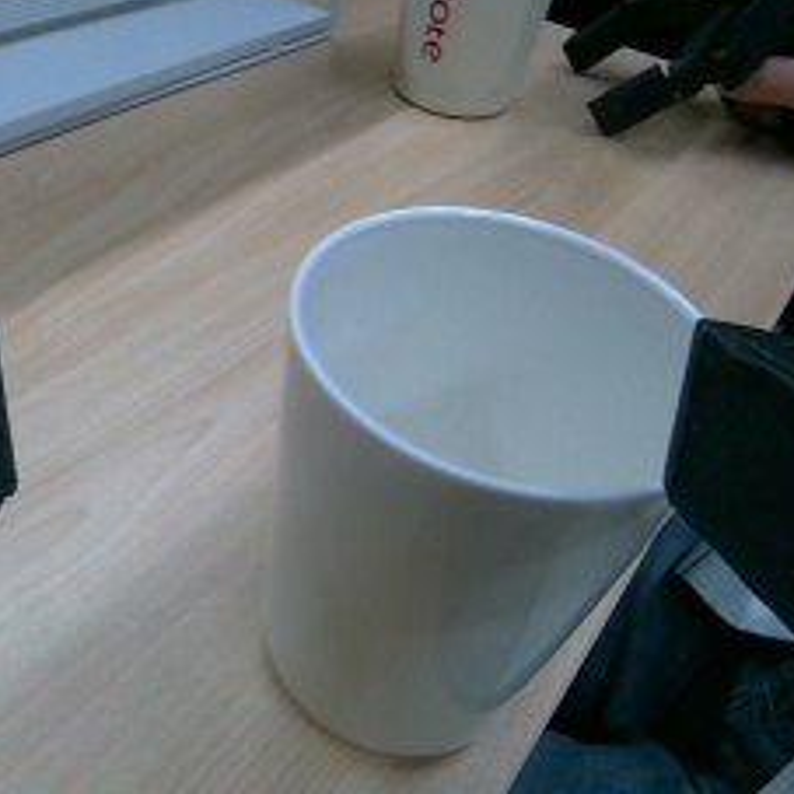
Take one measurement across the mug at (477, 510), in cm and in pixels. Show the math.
Actual size ~ 11.5 cm
Edge pixels: (460, 745), (500, 215)
Apparent size = sqrt((500 - 460)**2 + (745 - 215)**2) = 532 px
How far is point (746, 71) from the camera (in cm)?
39.6
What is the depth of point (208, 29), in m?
0.446
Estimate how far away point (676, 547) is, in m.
0.345
